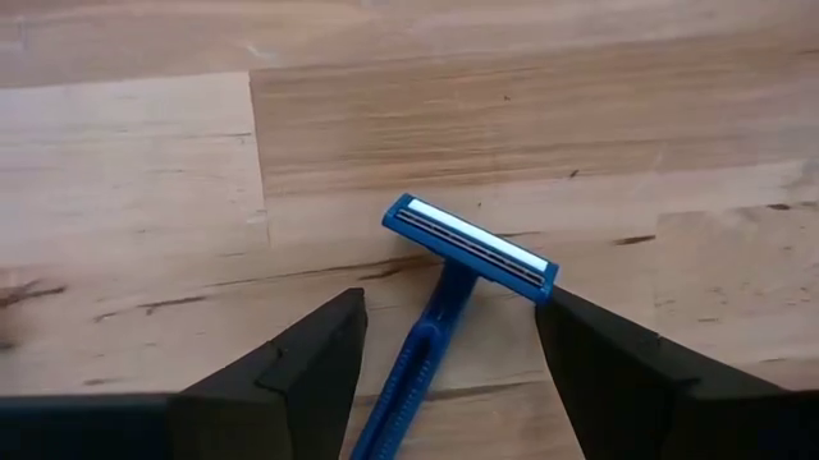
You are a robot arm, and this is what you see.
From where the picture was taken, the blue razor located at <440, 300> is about 11 cm away.
